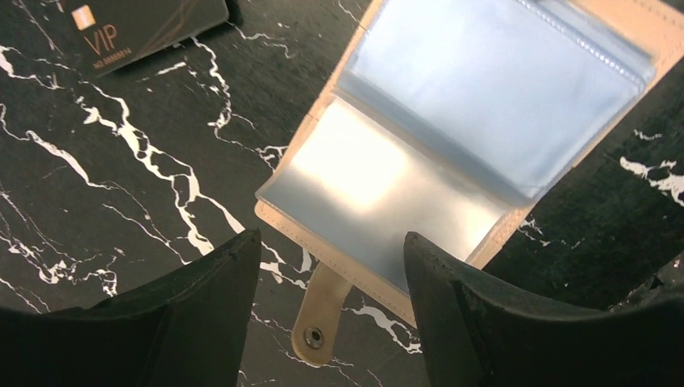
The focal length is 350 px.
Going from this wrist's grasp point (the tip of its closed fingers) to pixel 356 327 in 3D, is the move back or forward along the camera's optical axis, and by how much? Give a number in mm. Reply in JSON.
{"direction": "forward", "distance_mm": 46}

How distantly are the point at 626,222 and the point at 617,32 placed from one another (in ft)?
0.25

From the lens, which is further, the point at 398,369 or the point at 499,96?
the point at 398,369

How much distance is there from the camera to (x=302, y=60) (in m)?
0.16

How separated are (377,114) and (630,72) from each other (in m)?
0.09

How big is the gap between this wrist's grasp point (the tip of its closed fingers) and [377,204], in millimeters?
27

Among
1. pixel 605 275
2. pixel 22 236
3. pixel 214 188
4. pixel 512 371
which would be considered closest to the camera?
pixel 512 371

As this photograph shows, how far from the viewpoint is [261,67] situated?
16.4 cm

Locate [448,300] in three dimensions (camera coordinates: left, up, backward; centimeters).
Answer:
(-3.0, -2.7, -9.2)

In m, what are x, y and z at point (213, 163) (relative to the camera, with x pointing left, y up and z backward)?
(0.065, 0.018, -0.186)

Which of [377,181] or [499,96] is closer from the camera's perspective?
[499,96]

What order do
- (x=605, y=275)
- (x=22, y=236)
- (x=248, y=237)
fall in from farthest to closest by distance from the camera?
1. (x=22, y=236)
2. (x=605, y=275)
3. (x=248, y=237)

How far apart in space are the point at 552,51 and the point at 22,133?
0.29 m

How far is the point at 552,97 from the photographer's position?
12.9 centimetres

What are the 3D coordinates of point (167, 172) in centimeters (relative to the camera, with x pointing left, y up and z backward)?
(9.5, 1.4, -19.5)

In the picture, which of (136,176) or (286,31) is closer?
(286,31)

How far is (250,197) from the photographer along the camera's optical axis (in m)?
0.19

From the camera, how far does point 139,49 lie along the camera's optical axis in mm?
167

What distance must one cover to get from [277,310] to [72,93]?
171mm

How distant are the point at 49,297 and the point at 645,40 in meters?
0.37

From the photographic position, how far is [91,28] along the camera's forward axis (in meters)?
0.17

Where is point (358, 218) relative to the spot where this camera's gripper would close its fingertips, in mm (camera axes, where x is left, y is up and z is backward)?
(-13, 7, -13)

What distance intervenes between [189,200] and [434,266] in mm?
147

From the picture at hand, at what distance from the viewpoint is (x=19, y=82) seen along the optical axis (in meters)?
0.20

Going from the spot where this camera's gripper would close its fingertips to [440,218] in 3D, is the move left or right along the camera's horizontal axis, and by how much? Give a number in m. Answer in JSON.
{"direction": "right", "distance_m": 0.048}

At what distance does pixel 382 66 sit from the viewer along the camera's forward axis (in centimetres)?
13.7

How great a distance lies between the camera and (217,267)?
9.9 centimetres
